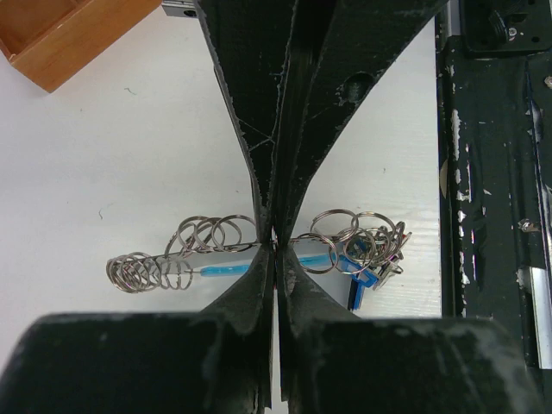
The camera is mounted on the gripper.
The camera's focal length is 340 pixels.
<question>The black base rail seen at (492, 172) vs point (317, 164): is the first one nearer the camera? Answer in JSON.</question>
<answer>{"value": false}</answer>
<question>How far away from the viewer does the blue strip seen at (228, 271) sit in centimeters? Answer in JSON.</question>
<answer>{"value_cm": 28.5}</answer>
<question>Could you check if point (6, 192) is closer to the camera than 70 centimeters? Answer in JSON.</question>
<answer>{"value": true}</answer>
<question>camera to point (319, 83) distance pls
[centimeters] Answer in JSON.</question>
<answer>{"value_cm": 7.9}</answer>
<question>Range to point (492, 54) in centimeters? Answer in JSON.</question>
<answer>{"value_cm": 29.1}</answer>
